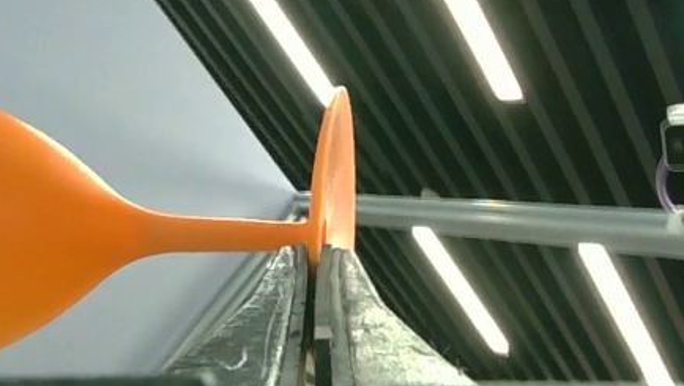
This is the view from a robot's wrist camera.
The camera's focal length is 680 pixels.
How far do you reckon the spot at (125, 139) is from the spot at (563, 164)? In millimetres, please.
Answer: 1825 mm
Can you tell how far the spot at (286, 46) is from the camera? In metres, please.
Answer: 2.774 m
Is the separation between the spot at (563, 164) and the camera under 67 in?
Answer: no
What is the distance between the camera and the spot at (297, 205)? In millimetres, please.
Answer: 1067 mm
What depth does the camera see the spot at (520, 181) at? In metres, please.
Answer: 2.621 m
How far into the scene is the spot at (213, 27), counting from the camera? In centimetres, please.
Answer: 305.1 cm
